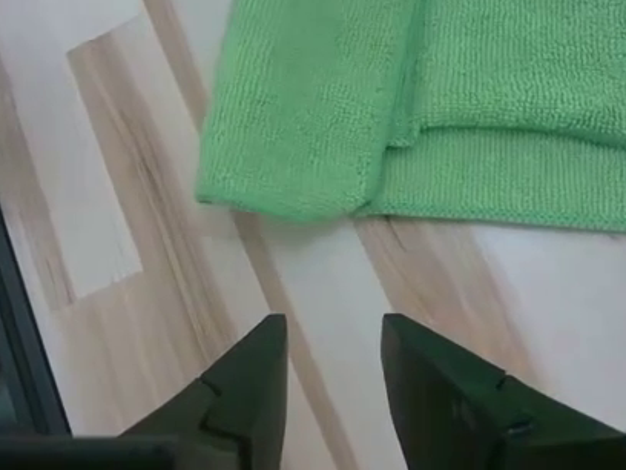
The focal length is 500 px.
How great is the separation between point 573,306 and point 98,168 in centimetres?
19.9

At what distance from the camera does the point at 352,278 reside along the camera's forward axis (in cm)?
19.5

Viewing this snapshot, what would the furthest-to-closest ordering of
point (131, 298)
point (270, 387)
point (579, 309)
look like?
point (131, 298), point (579, 309), point (270, 387)

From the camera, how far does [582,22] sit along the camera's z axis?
0.200m

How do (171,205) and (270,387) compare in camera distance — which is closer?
(270,387)

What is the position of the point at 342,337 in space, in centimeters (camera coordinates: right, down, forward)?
(1.1, 3.9, 19.2)

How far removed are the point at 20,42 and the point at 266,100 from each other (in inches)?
5.25

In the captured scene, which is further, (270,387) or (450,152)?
(450,152)

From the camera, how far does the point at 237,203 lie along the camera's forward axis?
0.185 m

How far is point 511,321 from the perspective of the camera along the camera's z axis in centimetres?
18.6

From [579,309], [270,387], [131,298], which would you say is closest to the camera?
[270,387]

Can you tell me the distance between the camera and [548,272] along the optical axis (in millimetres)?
187

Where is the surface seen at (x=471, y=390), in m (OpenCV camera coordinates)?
(0.022, 0.022, 0.070)

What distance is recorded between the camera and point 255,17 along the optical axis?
0.663 ft

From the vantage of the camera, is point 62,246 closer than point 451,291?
No

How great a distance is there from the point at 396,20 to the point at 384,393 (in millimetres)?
149

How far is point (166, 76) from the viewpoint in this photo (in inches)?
8.63

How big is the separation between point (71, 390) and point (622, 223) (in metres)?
0.225

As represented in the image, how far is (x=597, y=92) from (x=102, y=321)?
217 millimetres

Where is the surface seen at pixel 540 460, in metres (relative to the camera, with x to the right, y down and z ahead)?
(0.024, 0.023, 0.053)

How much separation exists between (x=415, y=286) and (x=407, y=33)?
0.103 meters

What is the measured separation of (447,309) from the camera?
189 mm

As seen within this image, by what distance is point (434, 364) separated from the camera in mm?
79
